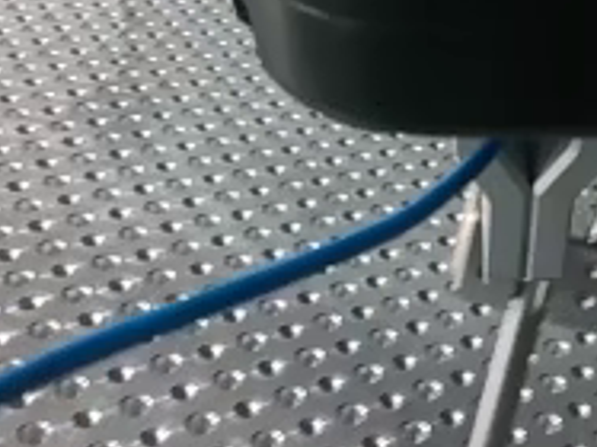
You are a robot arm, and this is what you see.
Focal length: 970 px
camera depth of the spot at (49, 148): 41.5 centimetres
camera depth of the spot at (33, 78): 46.6 centimetres
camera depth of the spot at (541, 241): 15.3 centimetres
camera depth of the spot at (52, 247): 36.2 centimetres
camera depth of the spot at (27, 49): 49.1 centimetres
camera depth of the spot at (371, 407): 30.4 centimetres
